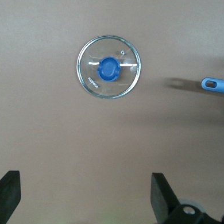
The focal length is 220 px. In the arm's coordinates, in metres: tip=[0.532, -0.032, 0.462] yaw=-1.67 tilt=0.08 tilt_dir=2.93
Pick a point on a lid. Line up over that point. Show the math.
Lid: pixel (108, 67)
Spot straight below the gripper: (97, 95)
Offset right in the picture ~ 0.031 m
Offset up in the picture ~ 0.079 m
Picture right, in the arm's axes = (cos(yaw), sin(yaw)) = (cos(-1.67), sin(-1.67)) = (-0.099, -0.995)
Picture up, in the arm's axes = (-sin(yaw), cos(yaw)) = (0.995, -0.099)
Move = offset right * picture right + offset up * picture up = 0.031 * (-0.099, -0.995) + 0.079 * (0.995, -0.099) = (0.076, -0.039) m
Target = tip + move = (0.532, -0.032) + (0.076, -0.039) = (0.608, -0.071) m
Length of the move = sqrt(0.076**2 + (-0.039)**2) = 0.085 m
Already lined up (within 0.02 m)? 0.085 >= 0.02, so no
